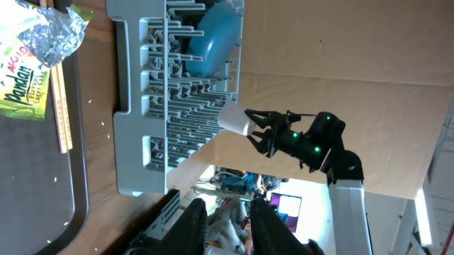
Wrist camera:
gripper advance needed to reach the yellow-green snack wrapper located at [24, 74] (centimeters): 17.8
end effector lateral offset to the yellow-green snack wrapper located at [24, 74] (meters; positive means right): -0.223
